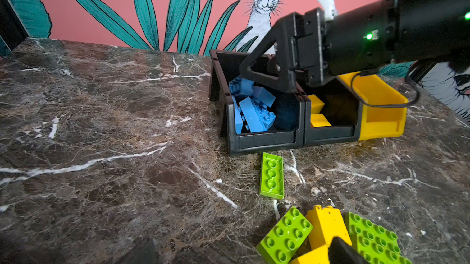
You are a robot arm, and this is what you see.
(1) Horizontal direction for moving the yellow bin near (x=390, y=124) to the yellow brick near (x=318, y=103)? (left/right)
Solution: Left.
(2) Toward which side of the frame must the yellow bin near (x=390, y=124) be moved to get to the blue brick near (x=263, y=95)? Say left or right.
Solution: Left.
